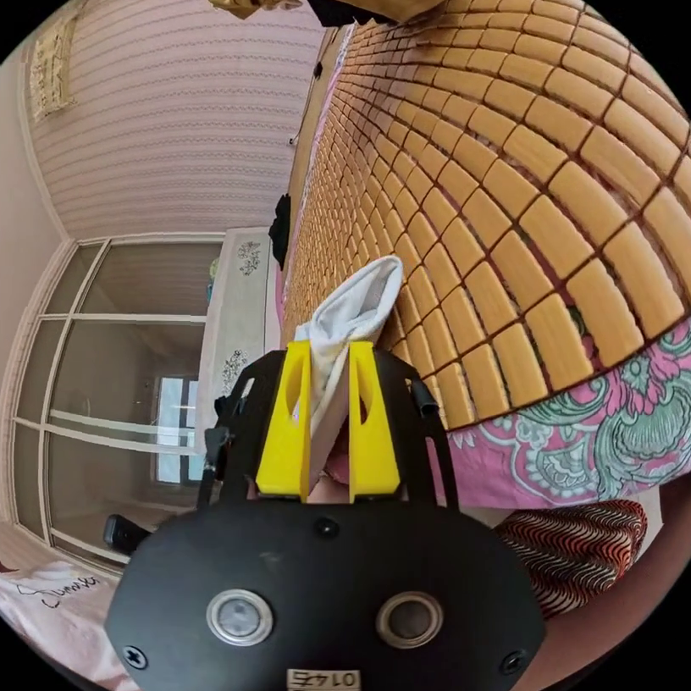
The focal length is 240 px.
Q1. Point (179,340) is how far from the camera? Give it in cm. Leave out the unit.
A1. 155.3

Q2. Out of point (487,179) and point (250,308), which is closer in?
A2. point (487,179)

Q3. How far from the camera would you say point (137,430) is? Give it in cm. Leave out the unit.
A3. 119.0

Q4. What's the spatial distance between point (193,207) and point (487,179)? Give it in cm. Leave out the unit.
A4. 229.2

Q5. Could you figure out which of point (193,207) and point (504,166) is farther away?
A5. point (193,207)

